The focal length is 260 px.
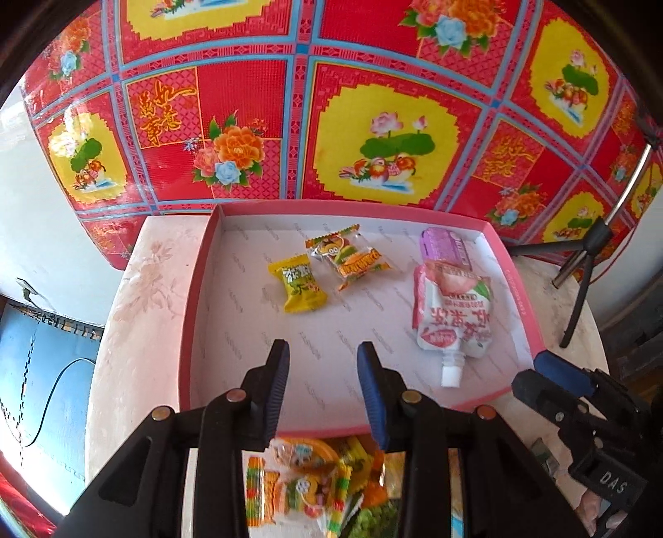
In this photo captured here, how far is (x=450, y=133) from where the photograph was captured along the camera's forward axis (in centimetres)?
15.3

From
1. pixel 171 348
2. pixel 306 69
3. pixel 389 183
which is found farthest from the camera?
pixel 389 183

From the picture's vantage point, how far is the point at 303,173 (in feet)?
0.640

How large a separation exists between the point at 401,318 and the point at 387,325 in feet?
0.048

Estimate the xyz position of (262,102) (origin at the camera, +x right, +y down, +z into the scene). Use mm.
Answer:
(-40, -125, 141)

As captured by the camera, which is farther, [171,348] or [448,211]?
[448,211]

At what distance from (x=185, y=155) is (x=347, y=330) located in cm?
19.3

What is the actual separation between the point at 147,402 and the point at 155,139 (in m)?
0.202

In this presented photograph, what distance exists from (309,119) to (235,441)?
18.9 centimetres

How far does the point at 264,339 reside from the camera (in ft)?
0.546

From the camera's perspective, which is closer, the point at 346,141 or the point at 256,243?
the point at 346,141

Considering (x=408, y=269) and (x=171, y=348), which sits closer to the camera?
(x=171, y=348)

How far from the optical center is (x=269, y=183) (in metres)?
0.203

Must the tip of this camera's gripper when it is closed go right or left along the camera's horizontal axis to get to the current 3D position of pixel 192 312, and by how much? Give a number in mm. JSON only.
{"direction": "left", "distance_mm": 81}

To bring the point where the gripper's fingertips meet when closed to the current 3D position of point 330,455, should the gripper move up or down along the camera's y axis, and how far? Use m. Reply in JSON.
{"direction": "down", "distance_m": 0.059}

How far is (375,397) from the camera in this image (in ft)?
0.262

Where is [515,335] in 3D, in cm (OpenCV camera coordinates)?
(18.9, 5.2, 18.7)

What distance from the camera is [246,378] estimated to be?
8.8 centimetres

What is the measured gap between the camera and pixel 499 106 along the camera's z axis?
12.2cm

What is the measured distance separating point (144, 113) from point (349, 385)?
0.257 metres

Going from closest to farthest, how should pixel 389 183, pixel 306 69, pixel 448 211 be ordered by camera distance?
pixel 306 69, pixel 389 183, pixel 448 211

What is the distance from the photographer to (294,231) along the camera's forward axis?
22.1cm

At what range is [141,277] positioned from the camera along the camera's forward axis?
177 millimetres

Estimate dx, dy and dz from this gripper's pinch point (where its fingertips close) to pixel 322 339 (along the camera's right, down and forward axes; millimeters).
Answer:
(1, 6, 41)

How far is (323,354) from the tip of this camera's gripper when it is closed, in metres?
0.039

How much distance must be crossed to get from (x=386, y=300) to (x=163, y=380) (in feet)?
0.581

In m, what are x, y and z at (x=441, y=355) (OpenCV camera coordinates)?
(0.094, 0.057, 0.176)
